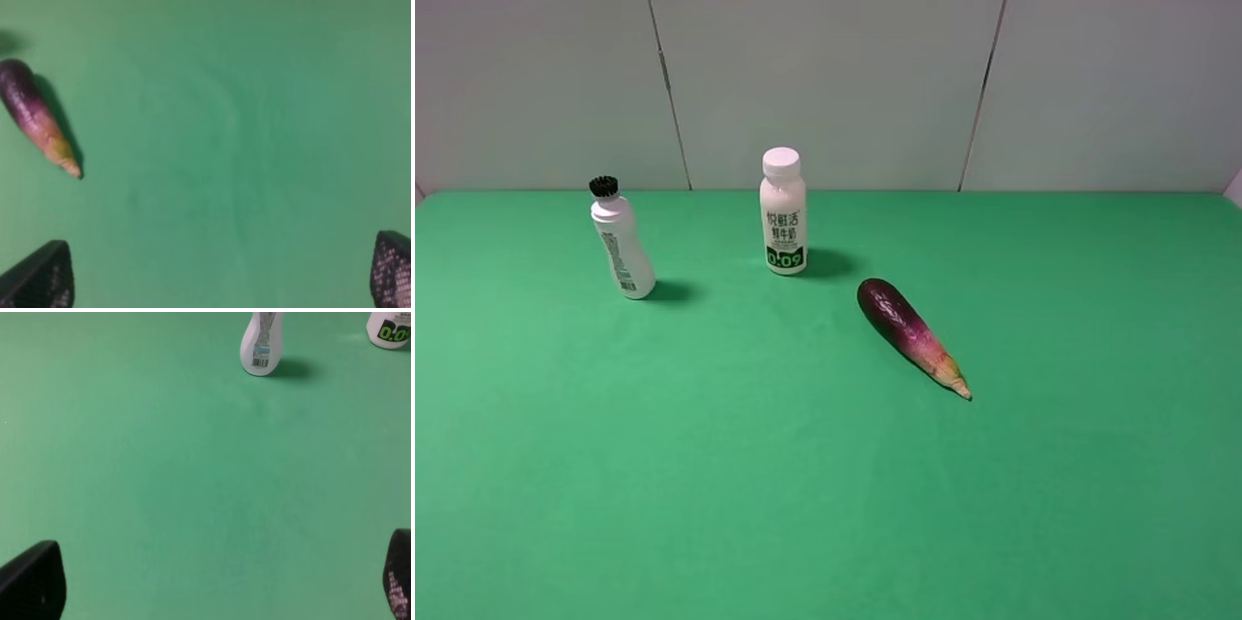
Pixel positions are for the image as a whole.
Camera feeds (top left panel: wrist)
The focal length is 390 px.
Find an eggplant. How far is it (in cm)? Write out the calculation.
Position in the image: (35, 116)
Edges: (3, 60), (57, 164)
Size in the image = √((57 - 3)² + (164 - 60)²) = 117 px
Actual size ≈ 13.0 cm
Depth = focal length · actual size / size in the image = 390 · 13.0 / 117 = 43.3 cm
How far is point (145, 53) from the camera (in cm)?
49.7
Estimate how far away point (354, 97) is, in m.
0.448
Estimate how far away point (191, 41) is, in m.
0.505
